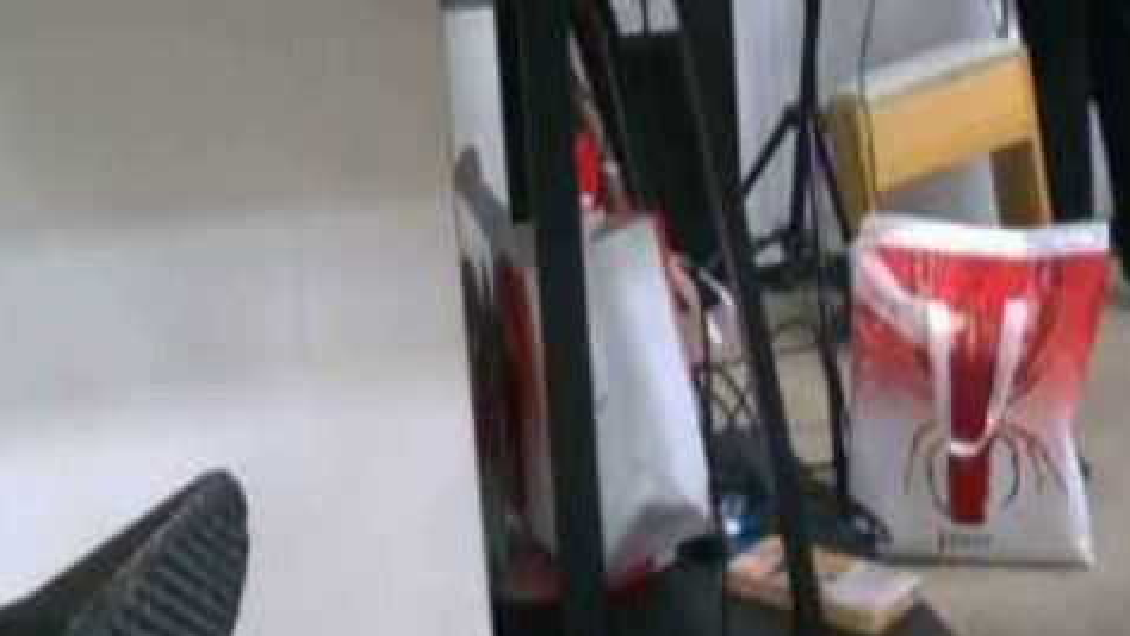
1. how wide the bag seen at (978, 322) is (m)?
My estimate is 0.25 m.
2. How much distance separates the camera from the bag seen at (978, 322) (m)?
Maybe 1.34 m.
